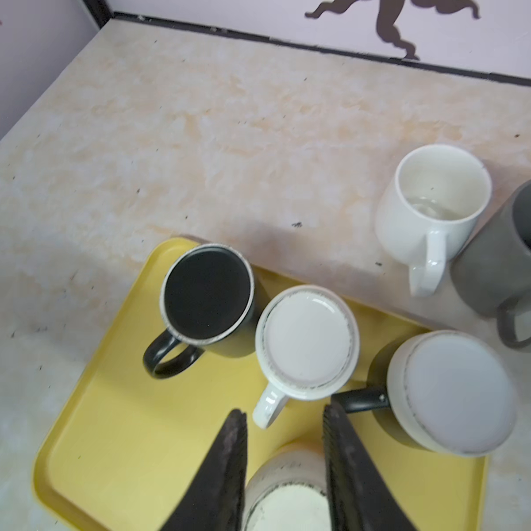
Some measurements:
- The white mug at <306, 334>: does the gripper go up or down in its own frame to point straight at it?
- down
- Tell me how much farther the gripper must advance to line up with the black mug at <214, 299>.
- around 13.6 cm
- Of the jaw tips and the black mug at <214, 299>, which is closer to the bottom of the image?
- the jaw tips
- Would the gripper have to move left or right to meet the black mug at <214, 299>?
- left
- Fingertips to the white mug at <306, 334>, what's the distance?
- around 14.0 cm
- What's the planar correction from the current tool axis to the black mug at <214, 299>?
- 5.3 cm to the left, then 5.2 cm down
